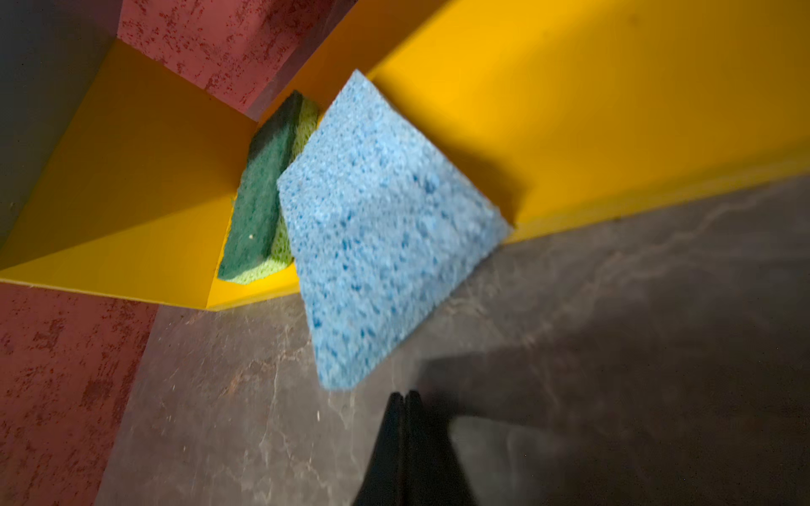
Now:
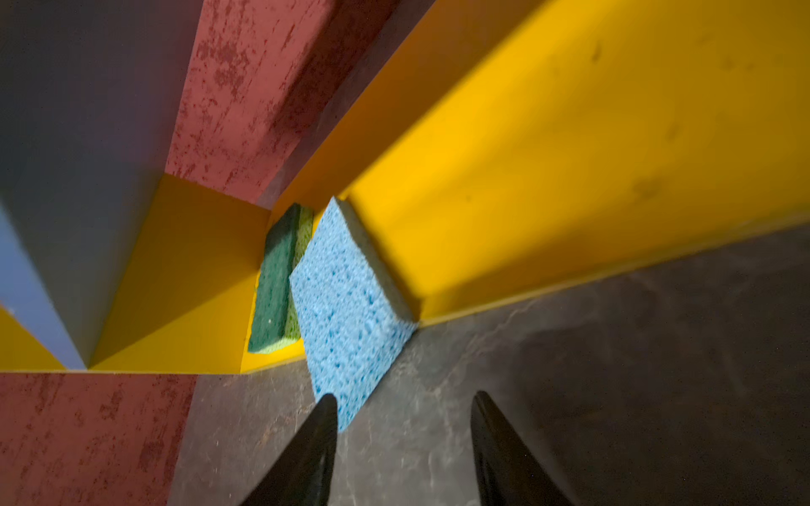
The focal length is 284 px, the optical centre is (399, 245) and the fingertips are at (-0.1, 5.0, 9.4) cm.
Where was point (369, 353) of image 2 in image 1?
[425, 266]
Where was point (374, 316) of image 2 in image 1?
[438, 209]
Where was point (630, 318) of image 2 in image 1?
out of view
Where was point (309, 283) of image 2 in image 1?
[309, 184]
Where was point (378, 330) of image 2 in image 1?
[446, 229]
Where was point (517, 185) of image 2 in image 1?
out of view
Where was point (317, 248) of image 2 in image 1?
[325, 138]
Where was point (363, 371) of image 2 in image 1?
[409, 295]
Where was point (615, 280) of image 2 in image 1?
out of view
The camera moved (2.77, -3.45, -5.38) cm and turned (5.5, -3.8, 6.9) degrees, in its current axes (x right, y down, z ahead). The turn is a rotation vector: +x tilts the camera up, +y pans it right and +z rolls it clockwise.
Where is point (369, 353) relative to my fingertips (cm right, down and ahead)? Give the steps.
In image 1: (425, 266)
Lens distortion: small
Corrected for the turn = (425, 266) rotated by (-5.5, 3.8, -6.9) degrees = (449, 289)
Parallax in x = 449 − 369 = 80 px
Pixels from centre = 449 − 399 = 50 px
Depth = (focal length × move right − pixels from centre × move ahead) ÷ parallax = (284 × 2.77 − 50 × (-5.38)) ÷ 80 = (786.68 − (-269)) ÷ 80 = 1055.68 ÷ 80 = 13.2 cm
Right of the camera ≈ -1.4 cm
Down from the camera ≈ 4.7 cm
From the fingertips = (right, down, depth) − fingertips = (-1.4, 4.7, 13.2) − (-0.1, 5.0, 9.4) = (-1.3, -0.3, 3.8) cm
Between the fingers? no
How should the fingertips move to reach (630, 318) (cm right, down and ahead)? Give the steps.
In image 1: out of view, so can't triangulate
Estimated depth ≈ 8.5 cm
Right of the camera ≈ 6.9 cm
Down from the camera ≈ 2.0 cm
From the fingertips = (right, down, depth) − fingertips = (6.9, 2.0, 8.5) − (-0.1, 5.0, 9.4) = (7.0, -3.0, -0.9) cm
Between the fingers? no
